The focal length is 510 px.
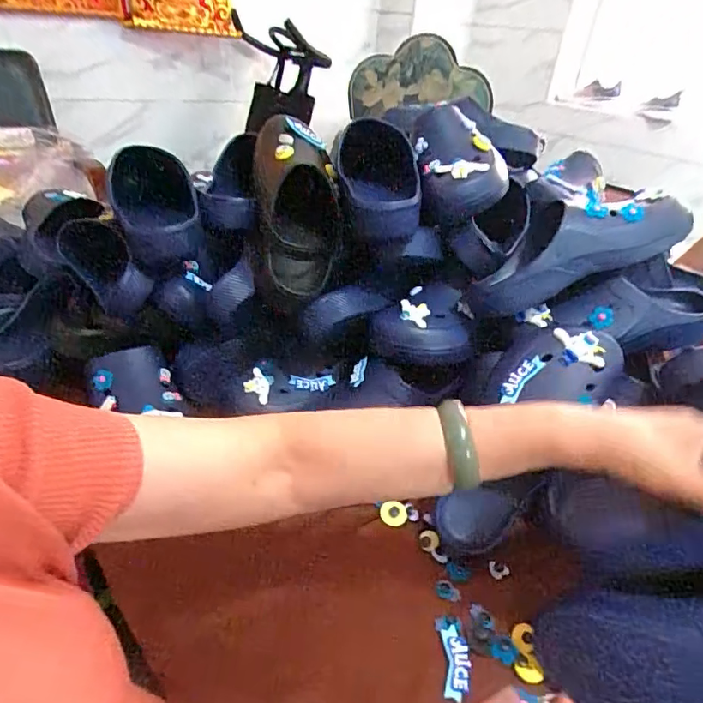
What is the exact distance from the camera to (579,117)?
8.071 ft

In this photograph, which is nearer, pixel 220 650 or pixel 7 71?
pixel 220 650

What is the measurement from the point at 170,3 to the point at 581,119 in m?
1.891

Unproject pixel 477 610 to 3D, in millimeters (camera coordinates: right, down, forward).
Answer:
(123, 253, 500)

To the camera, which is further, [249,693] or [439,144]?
[439,144]

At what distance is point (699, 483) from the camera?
1.093 ft

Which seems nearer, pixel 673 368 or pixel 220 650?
pixel 220 650

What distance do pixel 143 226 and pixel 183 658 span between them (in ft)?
1.609

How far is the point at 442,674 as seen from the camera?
1.454 ft

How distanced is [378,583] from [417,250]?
38.7 centimetres

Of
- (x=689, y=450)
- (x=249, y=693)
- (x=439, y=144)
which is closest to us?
(x=689, y=450)

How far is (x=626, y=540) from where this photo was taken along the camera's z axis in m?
0.498

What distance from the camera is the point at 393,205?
1.891ft

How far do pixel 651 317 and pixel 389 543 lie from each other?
401 mm

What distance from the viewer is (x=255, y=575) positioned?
1.639 ft

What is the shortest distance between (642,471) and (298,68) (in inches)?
81.02

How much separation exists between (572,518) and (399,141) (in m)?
0.489

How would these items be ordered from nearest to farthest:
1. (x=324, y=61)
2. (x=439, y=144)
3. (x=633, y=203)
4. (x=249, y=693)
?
1. (x=249, y=693)
2. (x=633, y=203)
3. (x=439, y=144)
4. (x=324, y=61)

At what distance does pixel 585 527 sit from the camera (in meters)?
0.517

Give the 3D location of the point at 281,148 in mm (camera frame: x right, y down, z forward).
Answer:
(-88, -254, 641)

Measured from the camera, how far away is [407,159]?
67.6 cm

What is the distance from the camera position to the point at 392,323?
24.93 inches

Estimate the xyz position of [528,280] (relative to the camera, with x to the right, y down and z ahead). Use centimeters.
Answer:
(20.8, -8.3, 60.2)
